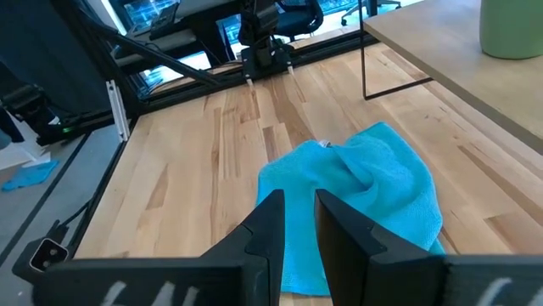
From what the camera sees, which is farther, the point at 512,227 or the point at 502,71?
the point at 512,227

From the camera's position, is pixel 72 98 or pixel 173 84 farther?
pixel 72 98

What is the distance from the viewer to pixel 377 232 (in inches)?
2.74

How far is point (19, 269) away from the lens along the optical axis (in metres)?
0.345

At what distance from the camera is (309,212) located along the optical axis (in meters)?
0.356

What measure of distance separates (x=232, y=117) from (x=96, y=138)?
16.38 inches

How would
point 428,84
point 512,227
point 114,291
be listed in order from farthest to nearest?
point 428,84 > point 512,227 > point 114,291

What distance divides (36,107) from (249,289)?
0.874 metres

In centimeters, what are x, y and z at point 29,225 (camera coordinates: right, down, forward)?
(-163.7, 47.8, 179.5)

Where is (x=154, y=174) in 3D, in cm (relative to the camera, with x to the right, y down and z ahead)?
(-22.7, 4.0, 50.9)

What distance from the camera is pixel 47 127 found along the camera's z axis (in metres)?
0.704

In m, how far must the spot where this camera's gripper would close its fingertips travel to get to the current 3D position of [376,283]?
0.055

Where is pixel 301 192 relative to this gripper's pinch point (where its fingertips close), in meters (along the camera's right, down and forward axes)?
(0.022, 0.033, 0.251)

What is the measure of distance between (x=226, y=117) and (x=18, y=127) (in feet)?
9.113

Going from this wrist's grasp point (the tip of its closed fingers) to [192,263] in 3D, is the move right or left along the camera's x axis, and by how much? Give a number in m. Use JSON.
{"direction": "left", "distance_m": 0.021}

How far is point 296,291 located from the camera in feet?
0.949

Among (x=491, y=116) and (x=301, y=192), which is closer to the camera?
(x=491, y=116)

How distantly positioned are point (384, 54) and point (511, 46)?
1.338ft

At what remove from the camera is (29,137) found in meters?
2.460

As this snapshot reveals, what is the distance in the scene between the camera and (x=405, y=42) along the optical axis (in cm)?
33.6

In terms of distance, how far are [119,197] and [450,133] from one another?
552mm

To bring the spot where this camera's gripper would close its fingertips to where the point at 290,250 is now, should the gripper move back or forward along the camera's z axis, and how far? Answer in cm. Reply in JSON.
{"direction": "forward", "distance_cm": 21.5}

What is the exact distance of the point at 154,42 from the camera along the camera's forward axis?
1000mm

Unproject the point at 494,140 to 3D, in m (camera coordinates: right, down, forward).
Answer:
(0.297, -0.017, 0.372)

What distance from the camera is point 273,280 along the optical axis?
0.064 metres

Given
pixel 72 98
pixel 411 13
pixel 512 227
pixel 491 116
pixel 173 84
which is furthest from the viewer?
pixel 72 98

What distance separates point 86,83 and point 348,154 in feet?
9.338
